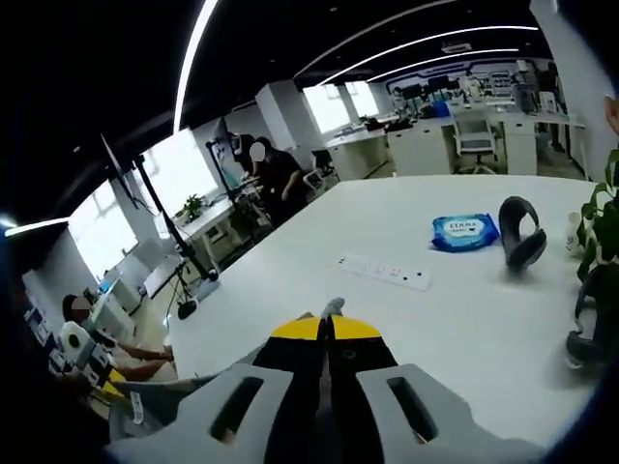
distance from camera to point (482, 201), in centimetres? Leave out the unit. 50.7
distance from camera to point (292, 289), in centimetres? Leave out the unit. 54.1
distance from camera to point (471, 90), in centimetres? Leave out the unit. 325.3
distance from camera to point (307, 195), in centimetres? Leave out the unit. 228.7
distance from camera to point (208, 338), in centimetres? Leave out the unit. 46.1
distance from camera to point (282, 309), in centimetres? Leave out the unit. 48.2
